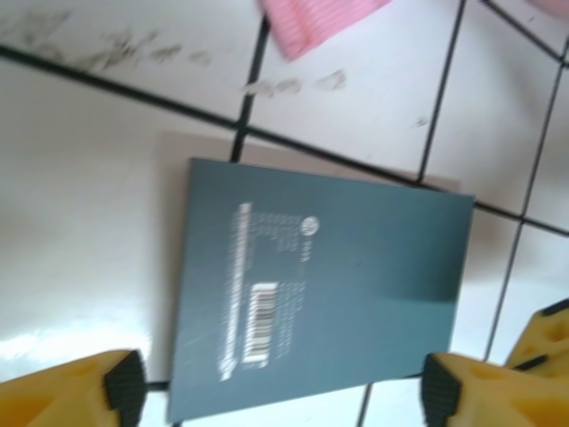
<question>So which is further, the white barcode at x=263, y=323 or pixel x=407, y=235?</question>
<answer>pixel x=407, y=235</answer>
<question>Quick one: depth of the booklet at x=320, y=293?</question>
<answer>16.4 centimetres</answer>
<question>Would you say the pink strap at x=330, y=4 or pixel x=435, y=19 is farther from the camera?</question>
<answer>pixel x=435, y=19</answer>
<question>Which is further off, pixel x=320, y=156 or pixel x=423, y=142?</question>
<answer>pixel x=423, y=142</answer>
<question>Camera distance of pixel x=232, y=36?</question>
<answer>14.5 centimetres</answer>
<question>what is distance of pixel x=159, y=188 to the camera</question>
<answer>13.9 centimetres</answer>
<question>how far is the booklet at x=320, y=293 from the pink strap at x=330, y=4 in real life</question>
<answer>11.4 centimetres</answer>
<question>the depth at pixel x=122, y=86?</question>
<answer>12.8 centimetres</answer>
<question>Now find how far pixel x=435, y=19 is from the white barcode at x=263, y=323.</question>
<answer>16.0 centimetres</answer>
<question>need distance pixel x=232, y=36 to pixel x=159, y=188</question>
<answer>5.9 centimetres</answer>
